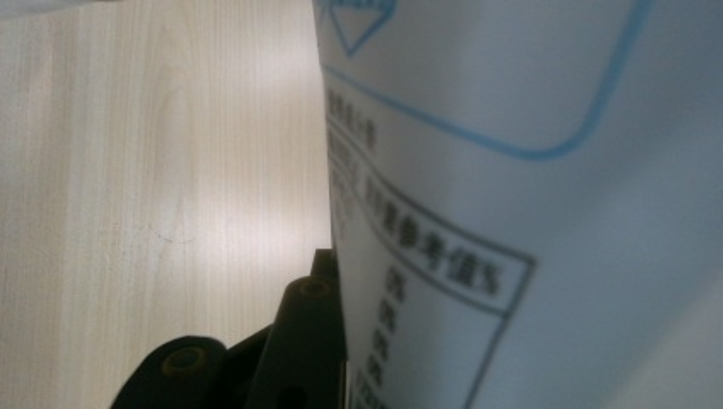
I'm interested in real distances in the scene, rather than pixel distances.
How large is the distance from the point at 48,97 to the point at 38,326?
8.6 centimetres

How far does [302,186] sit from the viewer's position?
1.415 feet

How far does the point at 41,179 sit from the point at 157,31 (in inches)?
4.31

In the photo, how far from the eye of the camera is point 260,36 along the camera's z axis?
332mm

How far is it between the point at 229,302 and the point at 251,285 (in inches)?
1.37

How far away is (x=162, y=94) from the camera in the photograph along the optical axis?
0.674 feet

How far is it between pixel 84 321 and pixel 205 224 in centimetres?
9.5

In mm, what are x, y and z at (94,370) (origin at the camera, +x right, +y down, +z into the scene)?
(-113, 71, 157)

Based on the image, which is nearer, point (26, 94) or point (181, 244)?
point (26, 94)

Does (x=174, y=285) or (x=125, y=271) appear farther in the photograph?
(x=174, y=285)

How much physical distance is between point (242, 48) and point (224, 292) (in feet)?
0.633

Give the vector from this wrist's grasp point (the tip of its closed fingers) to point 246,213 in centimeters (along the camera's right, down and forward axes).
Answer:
(-10.0, 0.1, 18.3)

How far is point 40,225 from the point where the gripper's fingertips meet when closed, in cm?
13.0

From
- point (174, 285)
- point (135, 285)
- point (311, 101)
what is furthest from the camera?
point (311, 101)

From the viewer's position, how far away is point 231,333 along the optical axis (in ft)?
0.872

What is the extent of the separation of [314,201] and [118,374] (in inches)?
12.56

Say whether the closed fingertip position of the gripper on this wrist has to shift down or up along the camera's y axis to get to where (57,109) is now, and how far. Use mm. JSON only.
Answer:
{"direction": "up", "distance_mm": 44}

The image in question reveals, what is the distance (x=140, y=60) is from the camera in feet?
0.622

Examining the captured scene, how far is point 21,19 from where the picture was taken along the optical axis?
0.438 feet

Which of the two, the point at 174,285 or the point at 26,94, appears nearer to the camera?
the point at 26,94

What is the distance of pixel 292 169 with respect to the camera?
401mm

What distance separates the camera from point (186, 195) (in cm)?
22.3

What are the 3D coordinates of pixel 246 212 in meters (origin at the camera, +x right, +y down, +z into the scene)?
(-0.091, 0.006, 0.296)

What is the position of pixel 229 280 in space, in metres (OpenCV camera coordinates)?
(-0.095, 0.055, 0.267)

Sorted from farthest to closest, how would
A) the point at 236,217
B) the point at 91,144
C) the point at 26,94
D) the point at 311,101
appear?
the point at 311,101 → the point at 236,217 → the point at 91,144 → the point at 26,94

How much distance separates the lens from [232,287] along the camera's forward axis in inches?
10.71
